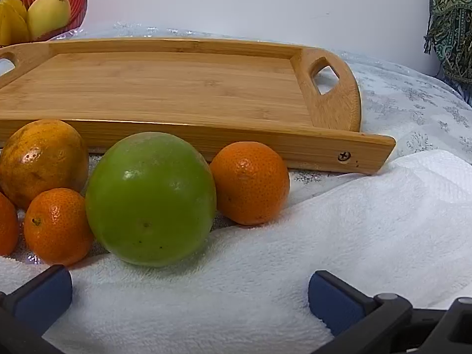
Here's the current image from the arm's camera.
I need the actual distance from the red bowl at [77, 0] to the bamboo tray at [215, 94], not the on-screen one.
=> 44.2cm
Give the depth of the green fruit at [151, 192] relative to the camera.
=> 13.9cm
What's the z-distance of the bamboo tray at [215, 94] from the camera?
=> 30.0cm
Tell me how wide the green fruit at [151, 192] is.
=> 5.4cm
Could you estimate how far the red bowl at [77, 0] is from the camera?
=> 58.3cm
